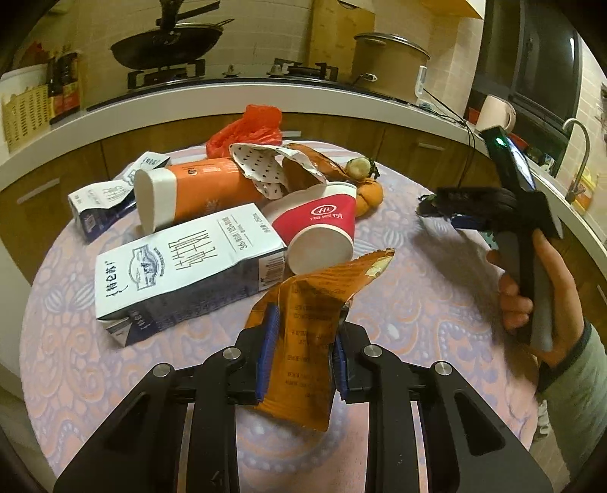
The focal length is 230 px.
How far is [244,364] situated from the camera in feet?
0.241

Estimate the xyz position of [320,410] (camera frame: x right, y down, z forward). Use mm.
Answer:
(8, 76, 92)

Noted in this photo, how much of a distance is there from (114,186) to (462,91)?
5.240 ft

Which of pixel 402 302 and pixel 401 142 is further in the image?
pixel 401 142

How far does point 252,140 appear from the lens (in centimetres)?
23.1

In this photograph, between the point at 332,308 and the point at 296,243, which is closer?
the point at 332,308

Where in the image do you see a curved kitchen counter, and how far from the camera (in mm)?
(303,90), 342 mm

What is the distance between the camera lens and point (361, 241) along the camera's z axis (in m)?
0.229

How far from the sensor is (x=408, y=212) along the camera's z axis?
0.277 metres

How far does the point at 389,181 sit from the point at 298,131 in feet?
0.664

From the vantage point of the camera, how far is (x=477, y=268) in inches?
9.02

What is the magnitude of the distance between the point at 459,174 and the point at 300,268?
2.834 feet

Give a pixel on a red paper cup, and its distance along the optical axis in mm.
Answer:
[323,235], 155 mm

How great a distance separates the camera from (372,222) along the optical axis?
0.831 feet

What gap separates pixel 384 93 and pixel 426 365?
77.1cm

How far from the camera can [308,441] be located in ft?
0.327

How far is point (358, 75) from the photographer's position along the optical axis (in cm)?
60.6

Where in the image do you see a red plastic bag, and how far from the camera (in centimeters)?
(247,128), 23.6 centimeters

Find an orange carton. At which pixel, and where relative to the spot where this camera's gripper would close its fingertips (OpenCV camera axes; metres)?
[200,189], offset (-0.073, -0.079, 0.021)

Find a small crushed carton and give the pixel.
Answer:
[102, 200]

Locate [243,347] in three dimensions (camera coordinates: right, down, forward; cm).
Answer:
(-2.3, 3.6, 8.1)

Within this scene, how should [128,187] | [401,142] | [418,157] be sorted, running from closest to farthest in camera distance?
[128,187], [401,142], [418,157]

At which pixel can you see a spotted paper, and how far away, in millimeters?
(262, 167), 190 millimeters
